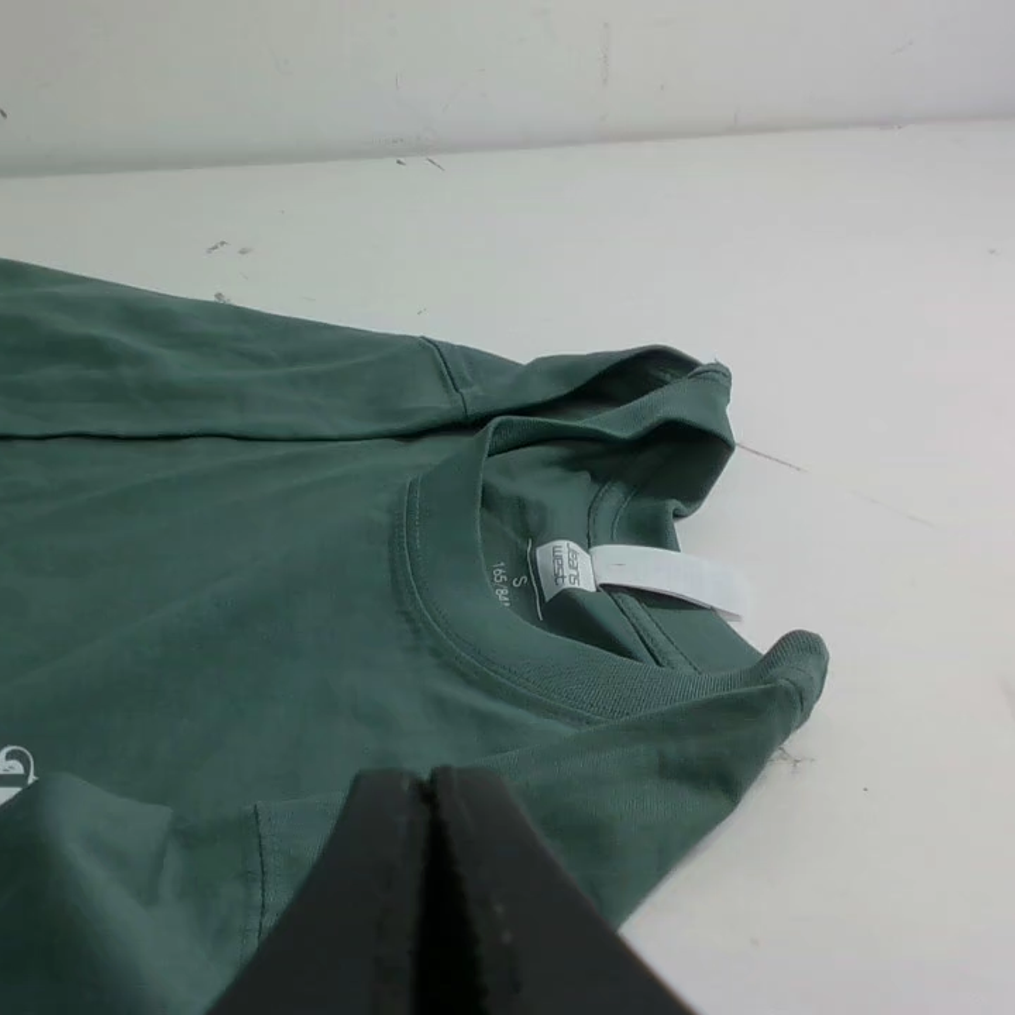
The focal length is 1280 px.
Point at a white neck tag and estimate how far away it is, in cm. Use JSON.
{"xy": [651, 568], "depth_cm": 38.2}
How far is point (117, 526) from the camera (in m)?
0.41
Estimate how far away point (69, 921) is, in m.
0.28
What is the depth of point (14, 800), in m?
0.30
